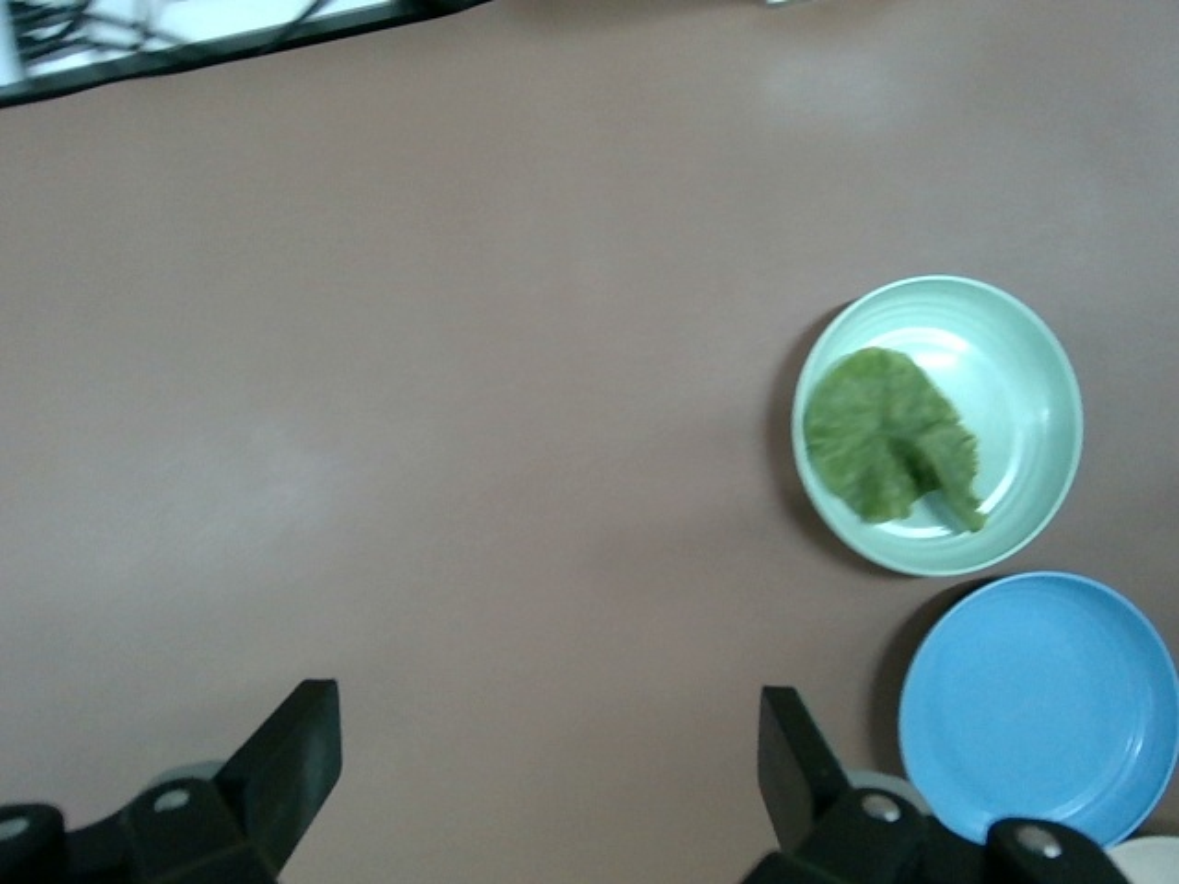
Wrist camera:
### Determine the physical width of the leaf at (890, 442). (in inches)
about 3.8 in

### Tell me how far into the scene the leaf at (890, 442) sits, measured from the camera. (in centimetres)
about 47.6 cm

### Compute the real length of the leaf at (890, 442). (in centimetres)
about 14.5 cm

